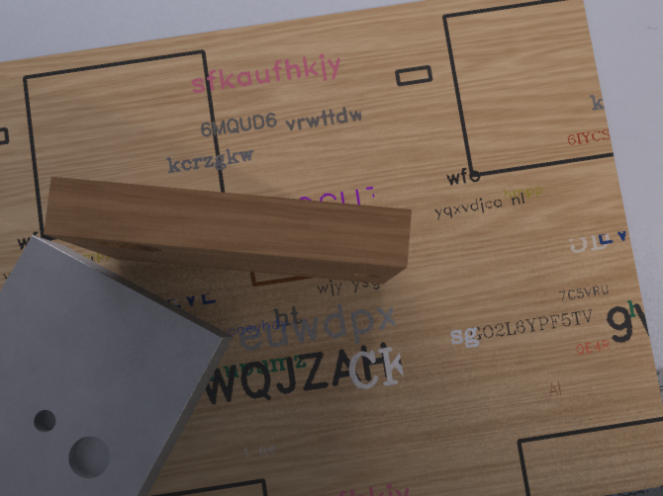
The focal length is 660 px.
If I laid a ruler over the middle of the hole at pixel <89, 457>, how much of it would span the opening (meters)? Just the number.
0.03

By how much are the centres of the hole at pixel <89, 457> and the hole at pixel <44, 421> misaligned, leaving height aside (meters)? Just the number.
0.04

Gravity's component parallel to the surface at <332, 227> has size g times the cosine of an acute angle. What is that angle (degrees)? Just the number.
90

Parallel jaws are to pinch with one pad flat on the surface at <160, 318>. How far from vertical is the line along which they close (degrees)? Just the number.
0

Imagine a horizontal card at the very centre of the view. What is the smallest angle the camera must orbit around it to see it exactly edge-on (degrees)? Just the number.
83

